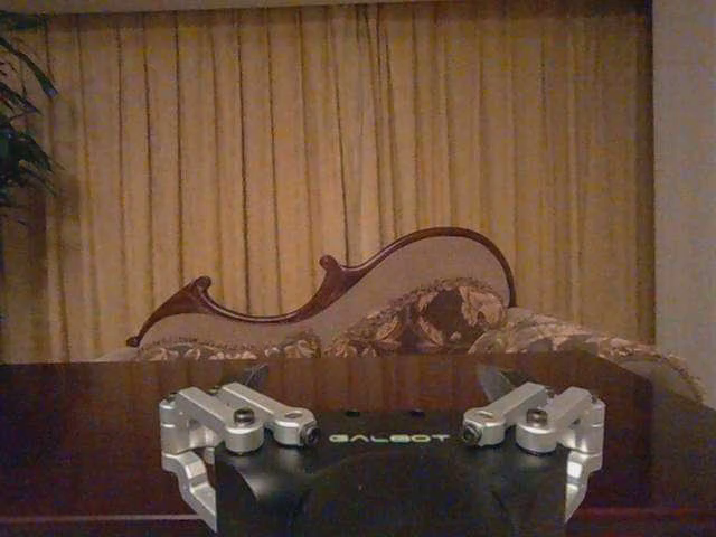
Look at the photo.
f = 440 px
### So how far away from us is the point at <420, 337> in this picture (meters)? Leave out the unit.
1.62

### So how far away from us is the point at <634, 126> in this picture (meters)? Leave out the unit.
2.40

### So how far away from us is the point at <505, 264> in this picture (meters)? Leave out the unit.
1.91

### So how far away from us is the point at <304, 264> in this picture (meters)? Leave out the unit.
2.46

### So how far away from us is the point at <238, 65> in this picture (meters)? Leave out the unit.
2.41

### So how far away from us is the point at <338, 244> in this picture (meters)? Leave out the unit.
2.41

### Any idea how far the point at <420, 337> is from the point at <304, 264> (meters)? Leave out the unit.
1.03

### How much distance separates the camera from the point at <554, 82> (meters)? Leave out the unit.
2.41

